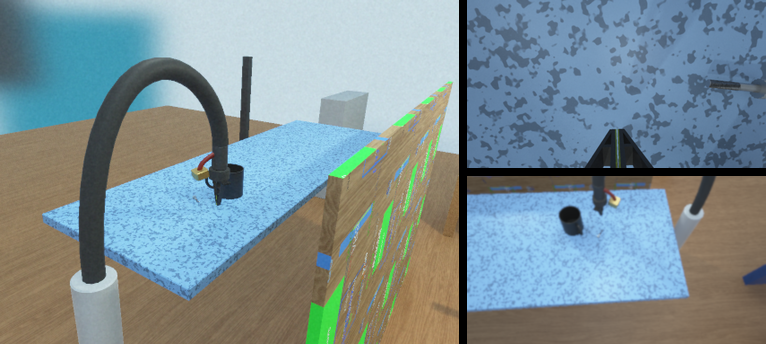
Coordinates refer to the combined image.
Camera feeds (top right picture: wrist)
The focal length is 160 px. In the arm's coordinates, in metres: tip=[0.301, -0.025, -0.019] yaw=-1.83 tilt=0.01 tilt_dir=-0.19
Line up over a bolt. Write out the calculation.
Bolt: pixel (754, 88)
Spot straight below the gripper: (616, 122)
Offset right in the picture: about 0.096 m
Offset up in the picture: about 0.027 m
Picture right, in the arm's axes = (cos(yaw), sin(yaw)) = (cos(-1.83), sin(-1.83)) = (-0.256, -0.967)
Picture up, in the arm's axes = (-sin(yaw), cos(yaw)) = (0.967, -0.256)
Move = offset right * picture right + offset up * picture up = 0.096 * (-0.256, -0.967) + 0.027 * (0.967, -0.256) = (0.002, -0.100) m
New position = tip + move = (0.301, -0.025) + (0.002, -0.100) = (0.303, -0.125) m
Length of the move = sqrt(0.002^2 + (-0.100)^2) = 0.100 m
Lined up before moving (within 0.02 m)? 0.100 >= 0.02, so no
